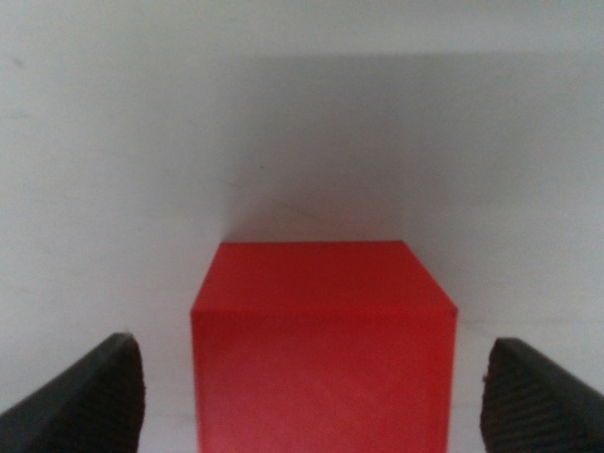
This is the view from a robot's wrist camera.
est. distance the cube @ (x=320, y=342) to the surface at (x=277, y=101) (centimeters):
6
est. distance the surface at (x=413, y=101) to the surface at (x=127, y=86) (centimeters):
7
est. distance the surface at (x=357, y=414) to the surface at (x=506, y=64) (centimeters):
9
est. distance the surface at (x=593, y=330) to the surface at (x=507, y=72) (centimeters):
7
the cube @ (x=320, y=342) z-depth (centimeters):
10
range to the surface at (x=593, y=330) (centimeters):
16
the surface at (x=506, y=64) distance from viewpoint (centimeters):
14
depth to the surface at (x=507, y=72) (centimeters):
14
